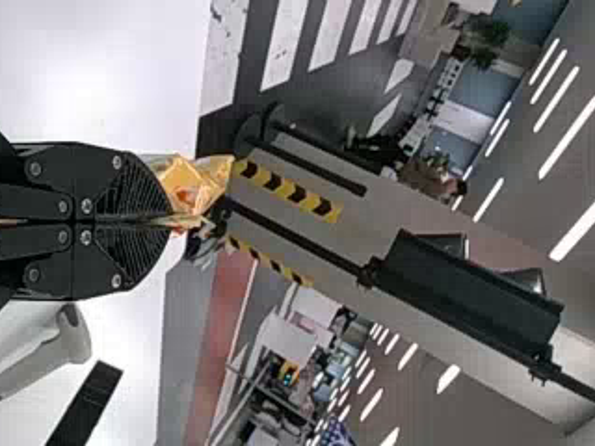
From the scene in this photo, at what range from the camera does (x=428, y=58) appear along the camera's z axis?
6.190m

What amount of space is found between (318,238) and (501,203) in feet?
18.893

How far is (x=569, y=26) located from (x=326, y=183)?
10.446 m

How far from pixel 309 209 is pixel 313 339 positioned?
453.1 centimetres

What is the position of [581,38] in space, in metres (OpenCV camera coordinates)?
(5.616, -3.673, 7.968)

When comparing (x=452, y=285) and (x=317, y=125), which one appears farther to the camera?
(x=317, y=125)

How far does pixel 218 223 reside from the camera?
286.6cm

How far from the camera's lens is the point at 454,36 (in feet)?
24.216

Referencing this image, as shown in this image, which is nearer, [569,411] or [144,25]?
[144,25]

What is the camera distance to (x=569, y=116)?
6.043 m

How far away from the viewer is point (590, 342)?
2.262 metres

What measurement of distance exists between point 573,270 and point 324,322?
5.954 m

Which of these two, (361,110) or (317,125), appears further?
(361,110)

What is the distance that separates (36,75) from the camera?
417mm

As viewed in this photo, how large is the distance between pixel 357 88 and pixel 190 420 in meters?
4.748

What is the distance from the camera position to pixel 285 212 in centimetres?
282.5

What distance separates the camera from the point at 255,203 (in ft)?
9.480

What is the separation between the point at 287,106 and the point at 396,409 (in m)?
6.345

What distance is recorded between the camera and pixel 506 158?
8.881 m

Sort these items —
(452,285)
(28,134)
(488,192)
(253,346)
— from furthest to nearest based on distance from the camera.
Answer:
(488,192) > (253,346) > (452,285) > (28,134)

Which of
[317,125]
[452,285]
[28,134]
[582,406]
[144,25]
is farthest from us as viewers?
[317,125]

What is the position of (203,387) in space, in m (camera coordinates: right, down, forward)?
(-1.188, 2.086, 5.079)

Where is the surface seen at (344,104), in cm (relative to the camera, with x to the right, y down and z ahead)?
(55.1, -137.7, 469.4)
